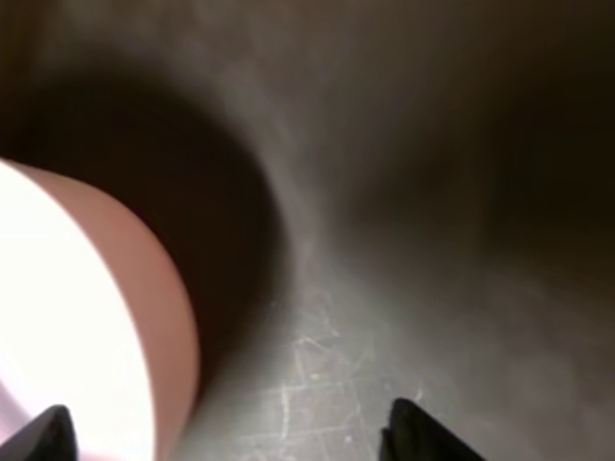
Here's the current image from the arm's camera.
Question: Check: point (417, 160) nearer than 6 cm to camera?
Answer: No

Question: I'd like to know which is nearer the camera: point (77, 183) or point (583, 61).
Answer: Point (583, 61)

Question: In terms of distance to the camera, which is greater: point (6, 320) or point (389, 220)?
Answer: Point (6, 320)

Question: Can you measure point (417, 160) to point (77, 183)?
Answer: 9.2 cm

